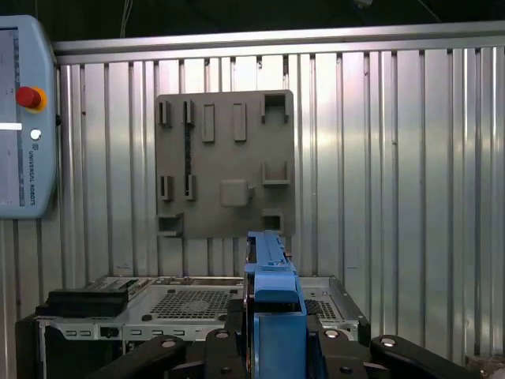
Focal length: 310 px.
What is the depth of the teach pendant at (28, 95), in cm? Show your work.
Physical span ≈ 29.4 cm
Endpoints: (28, 16), (28, 218)
Span in the image = 218 − 16 = 202 px
Depth = focal length × physical span ÷ span in the image = 310 × 29.4 ÷ 202 = 45.1 cm
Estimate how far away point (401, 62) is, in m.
0.46
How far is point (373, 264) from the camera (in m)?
0.47
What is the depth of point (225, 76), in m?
0.48
